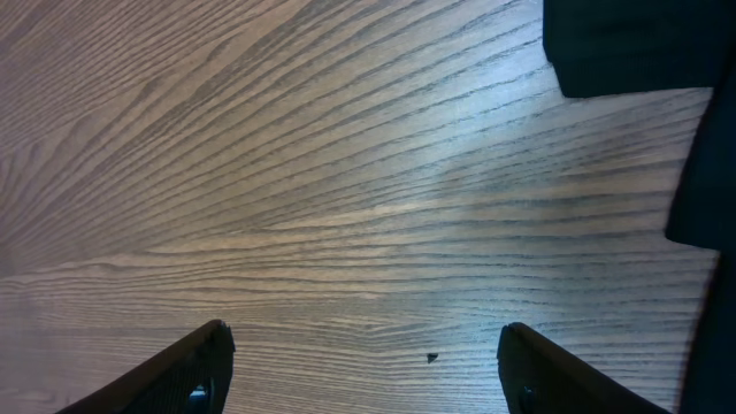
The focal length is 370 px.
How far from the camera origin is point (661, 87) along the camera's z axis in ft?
0.473

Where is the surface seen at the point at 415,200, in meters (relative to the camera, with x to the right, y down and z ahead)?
(0.027, -0.003, 0.201)

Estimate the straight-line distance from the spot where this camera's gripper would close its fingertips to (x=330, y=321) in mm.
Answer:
159

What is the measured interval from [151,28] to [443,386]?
0.987 ft

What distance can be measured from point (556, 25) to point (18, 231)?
53.5 centimetres

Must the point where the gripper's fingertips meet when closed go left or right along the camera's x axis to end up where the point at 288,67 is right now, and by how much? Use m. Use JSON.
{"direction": "left", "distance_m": 0.044}

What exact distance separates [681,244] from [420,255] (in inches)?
4.54

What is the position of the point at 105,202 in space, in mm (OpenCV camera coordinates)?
(-228, -2, 325)

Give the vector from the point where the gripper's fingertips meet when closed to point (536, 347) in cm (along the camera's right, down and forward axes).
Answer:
(3.5, -0.6, -1.9)

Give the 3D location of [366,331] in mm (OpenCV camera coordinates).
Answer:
(1, 80, 236)

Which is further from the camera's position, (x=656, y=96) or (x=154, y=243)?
(x=154, y=243)

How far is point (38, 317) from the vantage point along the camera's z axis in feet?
1.439

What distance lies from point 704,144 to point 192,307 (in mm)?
336

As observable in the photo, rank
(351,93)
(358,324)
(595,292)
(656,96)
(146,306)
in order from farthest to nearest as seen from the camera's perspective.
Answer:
(146,306) > (358,324) > (351,93) > (595,292) > (656,96)

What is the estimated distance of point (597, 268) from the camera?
0.559 feet

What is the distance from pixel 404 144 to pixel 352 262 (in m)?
0.079

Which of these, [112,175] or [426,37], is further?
[112,175]

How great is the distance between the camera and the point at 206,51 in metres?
0.237

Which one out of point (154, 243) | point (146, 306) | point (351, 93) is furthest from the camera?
point (146, 306)

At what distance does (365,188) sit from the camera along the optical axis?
21.2 cm

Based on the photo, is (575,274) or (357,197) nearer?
(575,274)

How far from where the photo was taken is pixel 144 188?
0.296 metres

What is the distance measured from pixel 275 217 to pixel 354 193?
0.062 metres

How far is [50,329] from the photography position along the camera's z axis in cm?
43.3

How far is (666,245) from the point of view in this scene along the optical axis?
0.515 feet

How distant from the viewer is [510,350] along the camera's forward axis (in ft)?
0.290

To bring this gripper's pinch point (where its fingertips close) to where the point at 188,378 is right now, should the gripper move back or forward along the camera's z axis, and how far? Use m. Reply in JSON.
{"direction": "back", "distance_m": 0.022}
